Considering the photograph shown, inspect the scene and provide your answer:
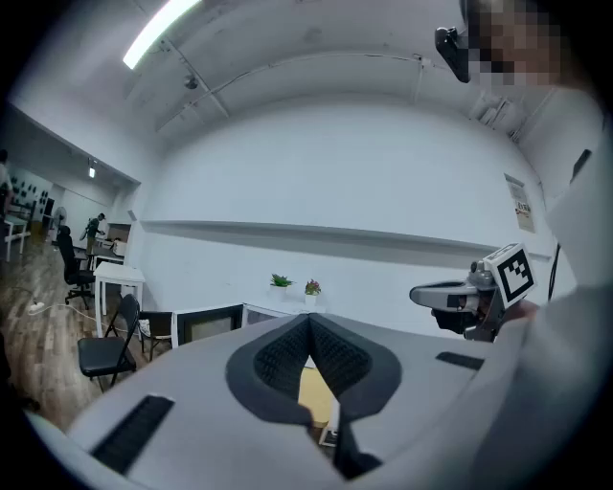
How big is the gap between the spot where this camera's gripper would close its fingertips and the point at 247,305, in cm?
73.1

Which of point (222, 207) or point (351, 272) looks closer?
point (351, 272)

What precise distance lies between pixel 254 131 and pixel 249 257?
1272 millimetres

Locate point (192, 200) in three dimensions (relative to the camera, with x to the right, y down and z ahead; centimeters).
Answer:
(-117.4, -45.0, 120.8)

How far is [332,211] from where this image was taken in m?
0.870

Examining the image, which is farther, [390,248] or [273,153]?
[273,153]

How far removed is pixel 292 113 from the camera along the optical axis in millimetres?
1145

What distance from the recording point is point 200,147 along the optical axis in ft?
4.601

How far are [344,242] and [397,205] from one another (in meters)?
0.425

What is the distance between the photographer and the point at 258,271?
107.8 cm

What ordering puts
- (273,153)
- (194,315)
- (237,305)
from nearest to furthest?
(194,315), (237,305), (273,153)

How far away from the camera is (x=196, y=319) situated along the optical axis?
450 millimetres

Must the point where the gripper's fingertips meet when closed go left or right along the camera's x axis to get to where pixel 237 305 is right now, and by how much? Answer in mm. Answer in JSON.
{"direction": "left", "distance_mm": 361}

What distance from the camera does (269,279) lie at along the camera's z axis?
1.047 m

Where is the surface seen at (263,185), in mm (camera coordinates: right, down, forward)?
(-330, -451, 1025)

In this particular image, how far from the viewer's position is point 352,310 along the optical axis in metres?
0.891

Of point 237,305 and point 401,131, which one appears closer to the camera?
point 237,305

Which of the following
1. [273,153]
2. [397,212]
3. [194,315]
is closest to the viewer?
[194,315]

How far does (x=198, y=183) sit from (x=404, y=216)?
1.851 metres

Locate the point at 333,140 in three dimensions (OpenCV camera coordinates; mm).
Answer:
(204, -812, 970)

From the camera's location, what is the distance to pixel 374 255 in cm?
92.6

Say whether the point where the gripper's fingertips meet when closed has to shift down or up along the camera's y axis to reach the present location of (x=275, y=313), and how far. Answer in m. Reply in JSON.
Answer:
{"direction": "down", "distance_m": 0.288}

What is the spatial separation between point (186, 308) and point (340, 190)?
1817mm

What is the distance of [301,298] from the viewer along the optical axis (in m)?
0.971

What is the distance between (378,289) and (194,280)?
64.00 inches

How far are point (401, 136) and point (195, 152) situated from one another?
2.276 m

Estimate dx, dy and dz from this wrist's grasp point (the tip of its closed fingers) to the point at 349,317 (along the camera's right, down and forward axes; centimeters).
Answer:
(27.0, 43.4, 77.6)
